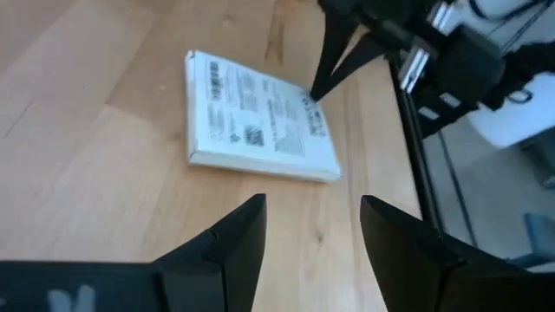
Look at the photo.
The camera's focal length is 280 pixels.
the packet at 256,117 depth: 206 mm
camera range to the black frame rail at 416,130: 353 mm
distance camera to pixel 329,178: 224 mm
pixel 60,256–the black frame rail at 416,130 distance: 364 mm
